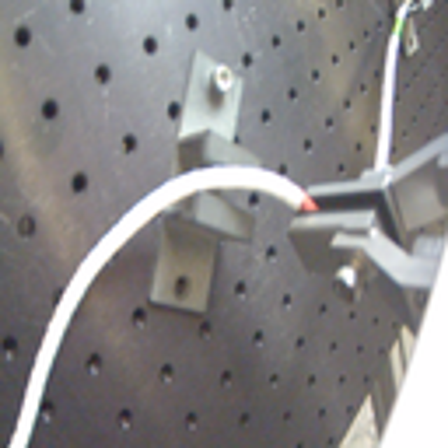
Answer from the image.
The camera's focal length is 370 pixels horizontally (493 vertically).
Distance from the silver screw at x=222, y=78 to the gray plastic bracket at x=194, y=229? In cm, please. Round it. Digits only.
6
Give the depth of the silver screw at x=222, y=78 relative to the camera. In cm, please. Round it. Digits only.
17
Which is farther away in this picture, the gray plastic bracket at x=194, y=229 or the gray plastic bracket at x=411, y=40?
gray plastic bracket at x=411, y=40
